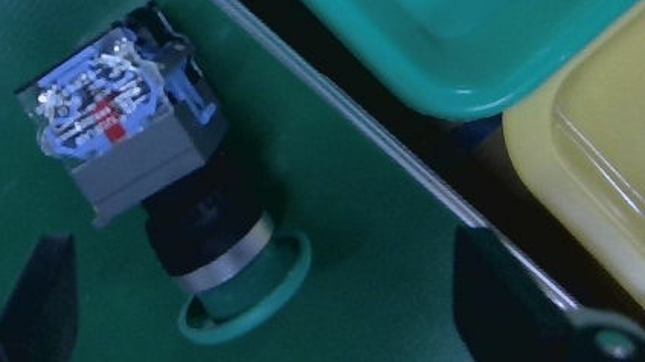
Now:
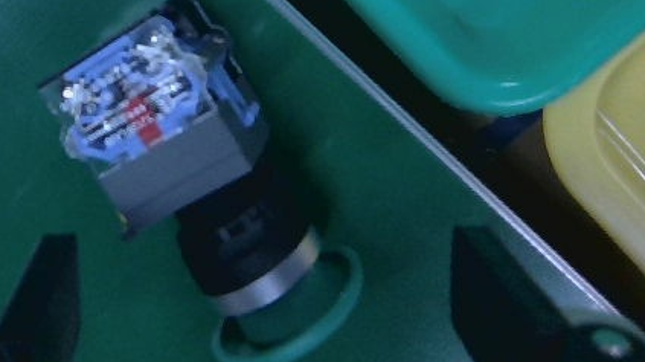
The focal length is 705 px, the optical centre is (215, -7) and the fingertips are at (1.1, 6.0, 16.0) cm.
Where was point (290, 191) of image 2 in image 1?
[246, 181]
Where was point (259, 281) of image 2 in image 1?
[216, 262]
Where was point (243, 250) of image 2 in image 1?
[201, 234]
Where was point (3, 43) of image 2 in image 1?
out of view
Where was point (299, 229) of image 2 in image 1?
[253, 215]
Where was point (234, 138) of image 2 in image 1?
[188, 135]
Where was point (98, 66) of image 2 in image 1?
[67, 73]
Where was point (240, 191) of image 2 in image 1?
[197, 182]
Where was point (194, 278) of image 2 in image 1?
[160, 260]
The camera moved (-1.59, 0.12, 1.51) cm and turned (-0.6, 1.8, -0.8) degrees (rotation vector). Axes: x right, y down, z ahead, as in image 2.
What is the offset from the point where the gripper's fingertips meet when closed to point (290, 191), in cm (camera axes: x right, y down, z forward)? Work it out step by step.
In image 1: (246, 181)
Lens distortion: small
Corrected for the turn = (246, 181) rotated by (0.6, -1.8, 0.8) degrees = (221, 173)
Disparity in x = 221 − 290 = -69 px
Pixels from centre = 221 − 215 = 6 px
Depth = (focal length × move right − pixels from centre × move ahead) ÷ disparity = (705 × (-1.59) − 6 × 1.51) ÷ (-69) = (-1120.95 − 9.06) ÷ (-69) = -1130.01 ÷ (-69) = 16.4 cm
Right of the camera = (x − centre x) × depth ÷ focal length = (290 − 215) × 16.4 ÷ 705 = 1.7 cm
Down from the camera = (y − centre y) × depth ÷ focal length = (191 − (-7)) × 16.4 ÷ 705 = 4.6 cm
From the fingertips = (right, down, depth) − fingertips = (1.7, 4.6, 16.4) − (1.1, 6.0, 16.0) = (0.6, -1.4, 0.4) cm
If I closed now, would that point be between the fingertips? maybe
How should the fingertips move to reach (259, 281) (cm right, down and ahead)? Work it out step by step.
In image 1: (216, 262)
Lens distortion: small
Corrected for the turn = (216, 262) rotated by (0.6, -1.8, 0.8) degrees = (190, 254)
Disparity in x = 190 − 259 = -69 px
Pixels from centre = 190 − 215 = -25 px
Depth = (focal length × move right − pixels from centre × move ahead) ÷ disparity = (705 × (-1.59) − (-25) × 1.51) ÷ (-69) = (-1120.95 − (-37.75)) ÷ (-69) = -1083.2 ÷ (-69) = 15.7 cm
Right of the camera = (x − centre x) × depth ÷ focal length = (259 − 215) × 15.7 ÷ 705 = 1.0 cm
Down from the camera = (y − centre y) × depth ÷ focal length = (281 − (-7)) × 15.7 ÷ 705 = 6.4 cm
From the fingertips = (right, down, depth) − fingertips = (1.0, 6.4, 15.7) − (1.1, 6.0, 16.0) = (-0.1, 0.4, -0.3) cm
If I closed now, would that point be between the fingertips? yes
